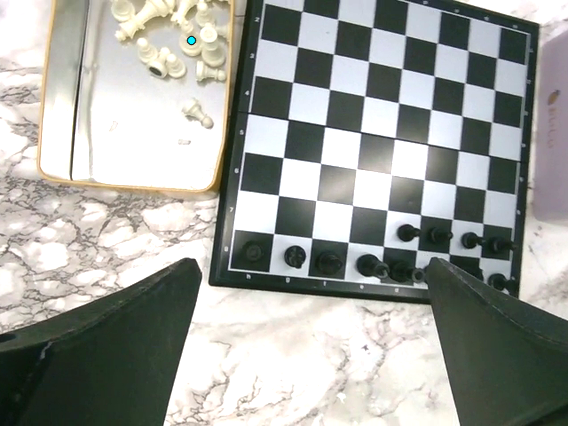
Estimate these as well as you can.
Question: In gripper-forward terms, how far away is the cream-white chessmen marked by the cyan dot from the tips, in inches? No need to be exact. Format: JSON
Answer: {"answer_in": 9}

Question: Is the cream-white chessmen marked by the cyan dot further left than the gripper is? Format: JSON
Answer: {"answer": true}

